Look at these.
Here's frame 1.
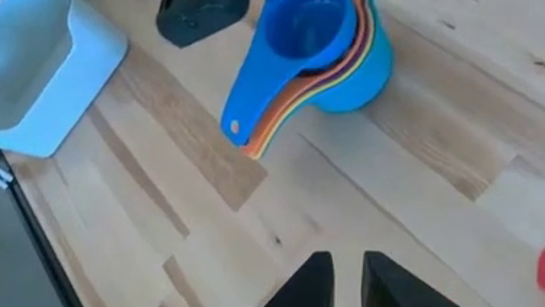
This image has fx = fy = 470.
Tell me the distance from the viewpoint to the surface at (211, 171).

442 millimetres.

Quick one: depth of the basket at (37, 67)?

619 millimetres.

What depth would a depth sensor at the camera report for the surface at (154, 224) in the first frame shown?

458 millimetres.

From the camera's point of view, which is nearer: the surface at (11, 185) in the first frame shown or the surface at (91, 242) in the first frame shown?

The surface at (91, 242) in the first frame shown.

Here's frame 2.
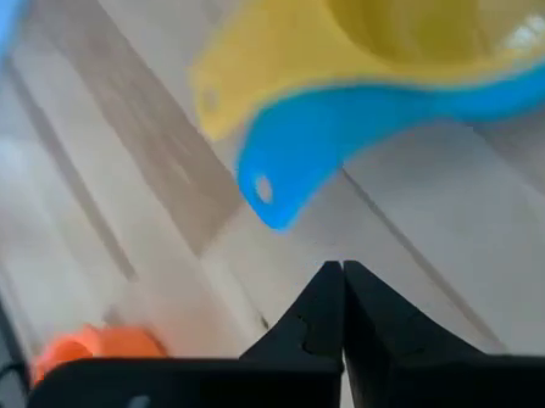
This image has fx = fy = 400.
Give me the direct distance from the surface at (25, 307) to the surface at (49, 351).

123 millimetres.

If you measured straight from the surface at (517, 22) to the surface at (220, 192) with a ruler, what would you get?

143 millimetres.

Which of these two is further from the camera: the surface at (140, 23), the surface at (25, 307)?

The surface at (25, 307).

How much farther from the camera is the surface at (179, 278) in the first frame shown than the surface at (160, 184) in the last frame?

195 millimetres.

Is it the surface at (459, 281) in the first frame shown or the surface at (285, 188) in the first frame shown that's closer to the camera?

The surface at (459, 281) in the first frame shown.

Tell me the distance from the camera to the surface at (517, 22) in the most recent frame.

128 millimetres.

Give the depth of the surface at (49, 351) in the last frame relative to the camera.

209 millimetres.

